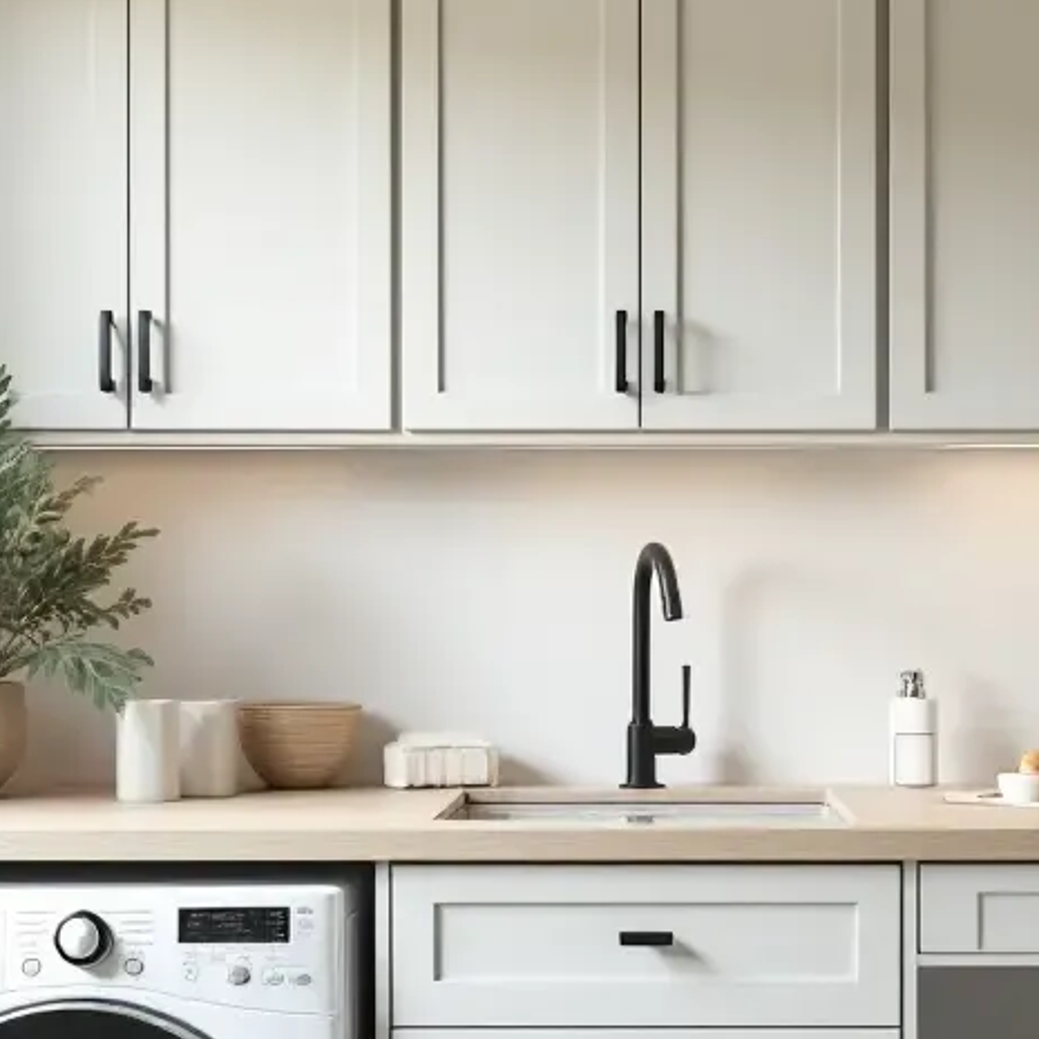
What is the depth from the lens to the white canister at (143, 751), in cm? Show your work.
Opposite edges: (147, 698), (147, 805)
True size across the line of sight ≈ 13.8 cm
Size in pixels = 805 - 698 = 107 px
Focal length ≈ 2220 px
Depth = focal length * true size / size in pixels = 2220 * 13.8 / 107 = 286.3 cm
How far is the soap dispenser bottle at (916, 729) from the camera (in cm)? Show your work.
Opposite edges: (912, 670), (914, 788)
True size across the line of sight ≈ 16.5 cm
Size in pixels = sqrt((914 - 912)^2 + (788 - 670)^2) = 118 px
Depth = focal length * true size / size in pixels = 2220 * 16.5 / 118 = 310.4 cm
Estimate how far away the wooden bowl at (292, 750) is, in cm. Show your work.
Opposite edges: (239, 742), (357, 742)
True size across the line of sight ≈ 16.3 cm
Size in pixels = 357 - 239 = 118 px
Depth = focal length * true size / size in pixels = 2220 * 16.3 / 118 = 306.7 cm
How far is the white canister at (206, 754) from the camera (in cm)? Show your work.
Opposite edges: (210, 699), (211, 798)
True size across the line of sight ≈ 13.1 cm
Size in pixels = sqrt((211 - 210)^2 + (798 - 699)^2) = 99 px
Depth = focal length * true size / size in pixels = 2220 * 13.1 / 99 = 293.8 cm
